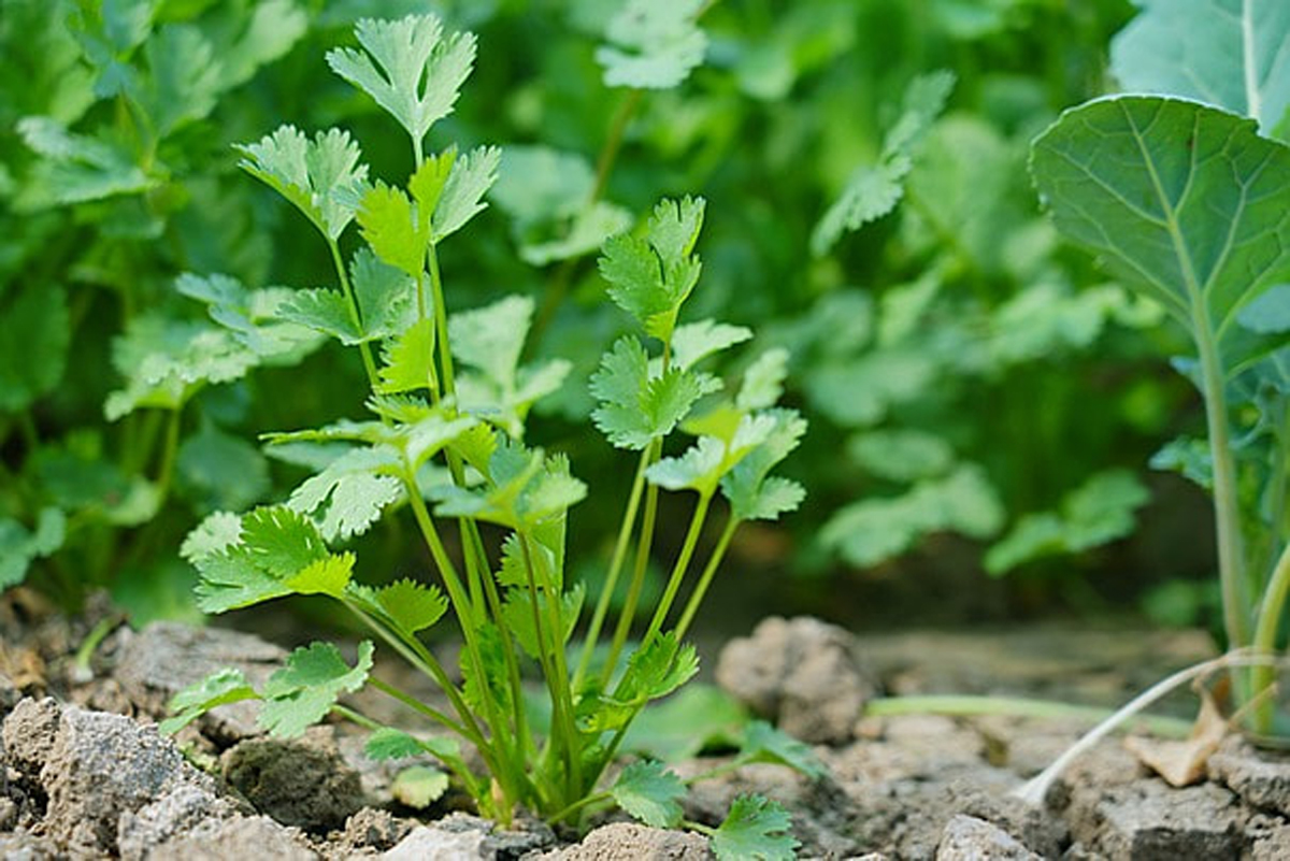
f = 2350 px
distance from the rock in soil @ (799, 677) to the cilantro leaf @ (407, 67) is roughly 23 cm
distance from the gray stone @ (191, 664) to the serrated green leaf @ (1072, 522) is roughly 32 cm
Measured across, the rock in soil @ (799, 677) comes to 4 cm.
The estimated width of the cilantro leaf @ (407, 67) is 3 cm.
